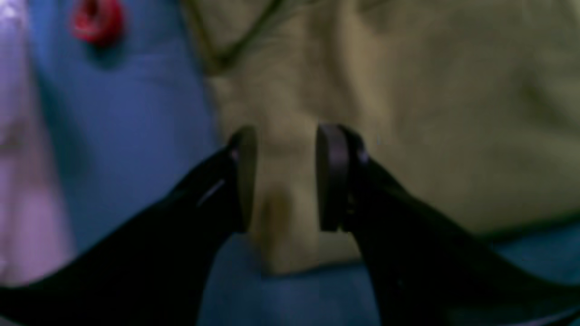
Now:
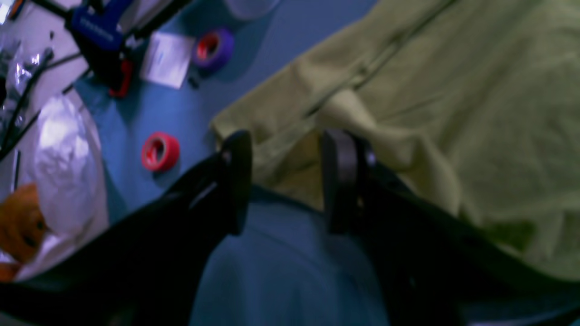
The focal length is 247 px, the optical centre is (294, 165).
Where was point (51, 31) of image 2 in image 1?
out of view
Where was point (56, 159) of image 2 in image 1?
out of view
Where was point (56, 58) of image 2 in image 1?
out of view
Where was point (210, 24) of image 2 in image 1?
out of view
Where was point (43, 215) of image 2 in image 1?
out of view
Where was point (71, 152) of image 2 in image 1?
out of view
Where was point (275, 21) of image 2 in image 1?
out of view
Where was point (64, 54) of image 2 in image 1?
out of view
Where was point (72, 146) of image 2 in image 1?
out of view
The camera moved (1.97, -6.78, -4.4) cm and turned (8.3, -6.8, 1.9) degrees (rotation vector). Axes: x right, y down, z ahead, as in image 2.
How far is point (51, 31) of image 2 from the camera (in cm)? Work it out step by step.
Match in image 1: out of view, so can't triangulate
Depth by eye ~ 47.3 cm
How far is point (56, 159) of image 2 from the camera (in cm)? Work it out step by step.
Match in image 1: out of view, so can't triangulate
Depth by eye ~ 25.5 cm
